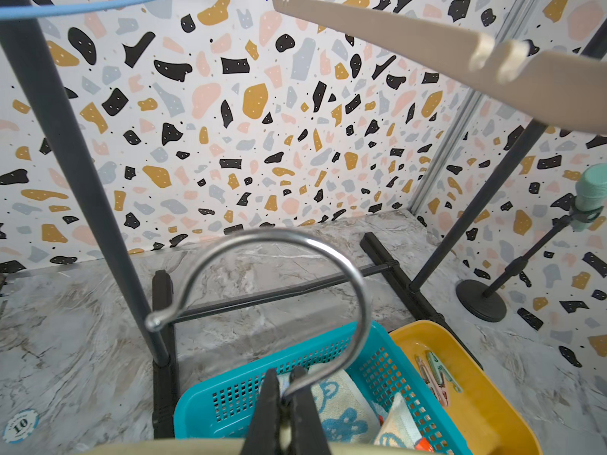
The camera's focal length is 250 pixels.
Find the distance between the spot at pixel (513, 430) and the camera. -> 43.1 centimetres
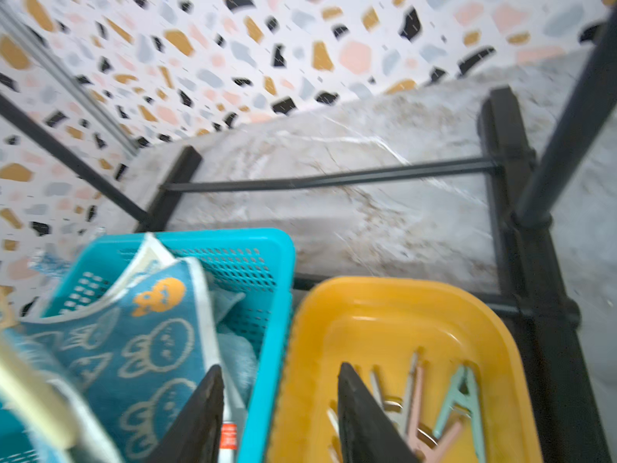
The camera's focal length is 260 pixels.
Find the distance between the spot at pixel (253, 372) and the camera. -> 25.3 centimetres
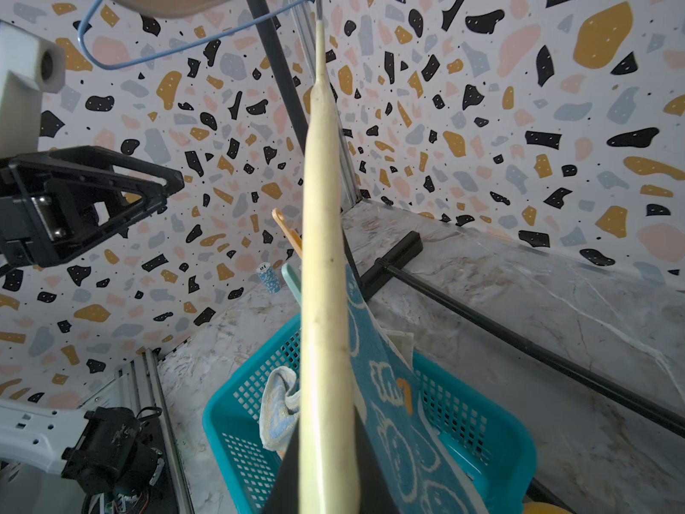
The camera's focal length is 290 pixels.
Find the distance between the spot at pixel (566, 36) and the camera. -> 40.3 centimetres
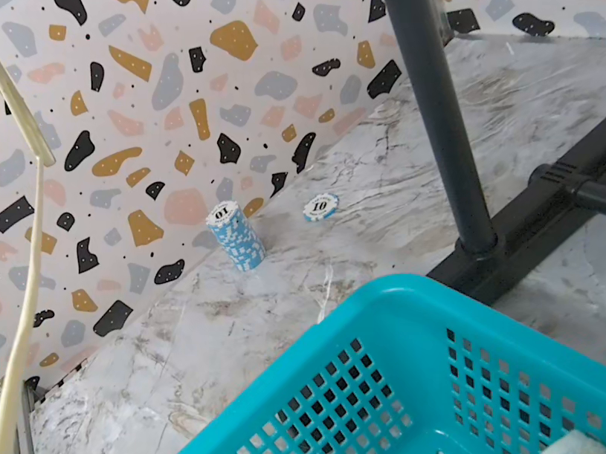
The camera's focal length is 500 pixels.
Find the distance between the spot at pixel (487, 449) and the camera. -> 33.7 centimetres
